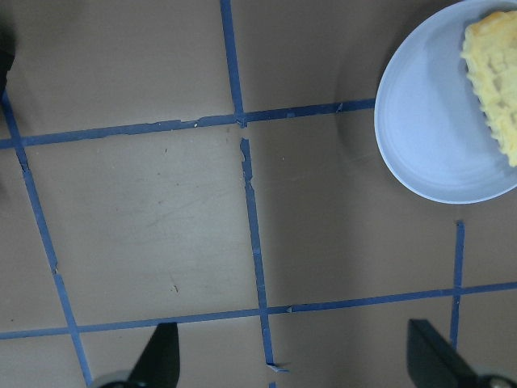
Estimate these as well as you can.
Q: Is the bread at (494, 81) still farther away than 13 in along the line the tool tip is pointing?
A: No.
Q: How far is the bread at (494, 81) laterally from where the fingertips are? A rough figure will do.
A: 8 in to the right.
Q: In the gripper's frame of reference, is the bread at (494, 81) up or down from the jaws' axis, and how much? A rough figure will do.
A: 6 in up.
